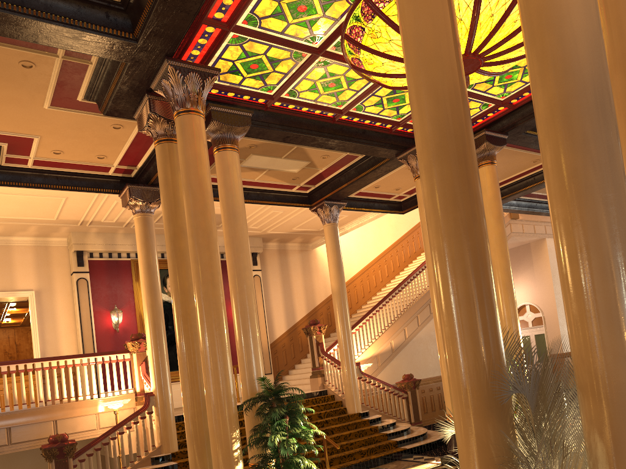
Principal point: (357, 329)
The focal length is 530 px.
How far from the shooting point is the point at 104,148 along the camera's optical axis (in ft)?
28.9

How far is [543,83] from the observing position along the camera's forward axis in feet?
8.23

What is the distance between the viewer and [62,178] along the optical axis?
951cm

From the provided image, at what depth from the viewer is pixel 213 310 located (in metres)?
6.23

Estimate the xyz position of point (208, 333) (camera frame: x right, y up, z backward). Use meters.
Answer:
(-1.70, -0.05, -6.20)

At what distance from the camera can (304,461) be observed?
659 centimetres

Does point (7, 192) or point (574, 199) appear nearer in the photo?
point (574, 199)

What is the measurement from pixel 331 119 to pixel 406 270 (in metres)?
11.6

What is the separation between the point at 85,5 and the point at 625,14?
521 cm

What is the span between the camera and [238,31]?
6231 mm

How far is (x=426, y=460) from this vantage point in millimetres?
10397

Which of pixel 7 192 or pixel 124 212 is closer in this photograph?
pixel 7 192

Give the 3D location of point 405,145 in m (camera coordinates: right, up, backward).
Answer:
(0.90, 3.45, -9.97)

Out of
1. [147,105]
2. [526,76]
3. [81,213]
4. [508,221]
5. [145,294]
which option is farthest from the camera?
[508,221]

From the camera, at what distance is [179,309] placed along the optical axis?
689cm

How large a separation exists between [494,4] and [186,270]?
4754 mm

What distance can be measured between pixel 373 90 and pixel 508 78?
2.18m

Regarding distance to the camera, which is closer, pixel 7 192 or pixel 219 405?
pixel 219 405

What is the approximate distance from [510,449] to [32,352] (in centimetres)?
1866

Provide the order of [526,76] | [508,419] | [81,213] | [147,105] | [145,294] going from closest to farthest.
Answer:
1. [508,419]
2. [147,105]
3. [526,76]
4. [145,294]
5. [81,213]

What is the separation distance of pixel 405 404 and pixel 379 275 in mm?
7690

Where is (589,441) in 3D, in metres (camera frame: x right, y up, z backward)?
(1.09, -0.52, -2.46)

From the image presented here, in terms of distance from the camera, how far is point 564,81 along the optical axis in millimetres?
2432
